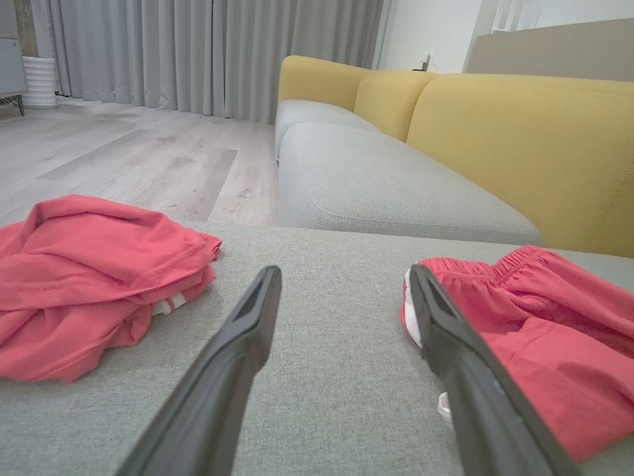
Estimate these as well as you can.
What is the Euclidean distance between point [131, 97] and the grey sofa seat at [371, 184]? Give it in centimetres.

351.8 cm

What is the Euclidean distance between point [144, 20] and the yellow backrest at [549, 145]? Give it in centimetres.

361.4 cm

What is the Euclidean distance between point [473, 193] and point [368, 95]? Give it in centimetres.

177.8 cm

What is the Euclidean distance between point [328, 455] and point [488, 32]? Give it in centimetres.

209.2 cm

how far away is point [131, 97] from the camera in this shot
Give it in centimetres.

334.7 cm

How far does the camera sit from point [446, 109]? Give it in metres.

1.275 m

